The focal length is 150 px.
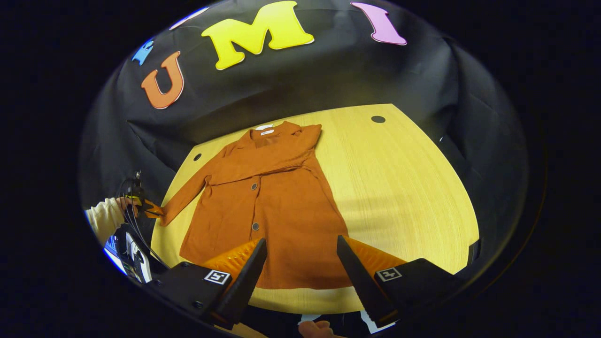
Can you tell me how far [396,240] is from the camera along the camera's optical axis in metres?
0.223

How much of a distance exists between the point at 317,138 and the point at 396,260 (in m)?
0.429

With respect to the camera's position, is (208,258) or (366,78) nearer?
(208,258)

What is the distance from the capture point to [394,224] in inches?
9.67

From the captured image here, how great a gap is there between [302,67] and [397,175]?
0.491m

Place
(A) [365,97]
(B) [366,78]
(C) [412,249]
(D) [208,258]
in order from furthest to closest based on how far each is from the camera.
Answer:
(A) [365,97] > (B) [366,78] > (D) [208,258] > (C) [412,249]

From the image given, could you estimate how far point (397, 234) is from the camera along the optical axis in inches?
9.02

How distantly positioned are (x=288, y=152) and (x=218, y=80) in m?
0.429

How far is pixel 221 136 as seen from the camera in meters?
0.713

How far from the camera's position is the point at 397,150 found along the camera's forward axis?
0.367 m

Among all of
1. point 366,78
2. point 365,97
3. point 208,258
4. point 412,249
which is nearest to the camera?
point 412,249

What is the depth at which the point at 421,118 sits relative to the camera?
0.553 m

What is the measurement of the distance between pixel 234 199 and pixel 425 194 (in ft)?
1.606

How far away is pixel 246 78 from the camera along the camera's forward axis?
1.381 ft

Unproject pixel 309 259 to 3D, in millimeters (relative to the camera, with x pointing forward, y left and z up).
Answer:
(239, -15, -183)

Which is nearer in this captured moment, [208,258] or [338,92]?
[208,258]

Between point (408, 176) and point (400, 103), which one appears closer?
point (408, 176)

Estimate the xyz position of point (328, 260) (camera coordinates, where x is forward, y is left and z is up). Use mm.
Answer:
(229, -50, -182)

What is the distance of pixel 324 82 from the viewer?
1.544 ft

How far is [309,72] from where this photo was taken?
425 mm

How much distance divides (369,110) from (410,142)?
10.31 inches

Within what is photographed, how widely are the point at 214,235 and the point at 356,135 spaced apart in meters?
0.537

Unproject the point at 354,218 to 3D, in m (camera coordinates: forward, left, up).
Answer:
(0.283, -0.109, -0.107)
